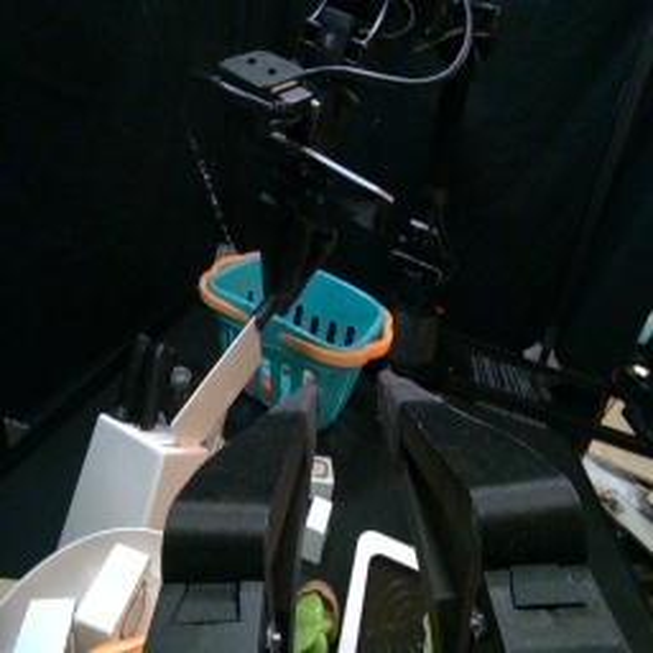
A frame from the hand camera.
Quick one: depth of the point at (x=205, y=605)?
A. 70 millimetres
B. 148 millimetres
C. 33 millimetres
A. 70 millimetres
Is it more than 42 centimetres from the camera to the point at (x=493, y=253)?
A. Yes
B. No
A. Yes
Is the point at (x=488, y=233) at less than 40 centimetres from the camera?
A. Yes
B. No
B. No
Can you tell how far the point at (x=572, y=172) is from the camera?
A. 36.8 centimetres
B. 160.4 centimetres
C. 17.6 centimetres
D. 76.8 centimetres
D. 76.8 centimetres
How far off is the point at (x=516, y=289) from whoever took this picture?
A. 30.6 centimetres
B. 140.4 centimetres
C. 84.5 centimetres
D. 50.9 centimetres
C. 84.5 centimetres
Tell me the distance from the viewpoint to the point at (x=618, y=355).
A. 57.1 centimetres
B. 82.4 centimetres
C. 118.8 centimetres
B. 82.4 centimetres
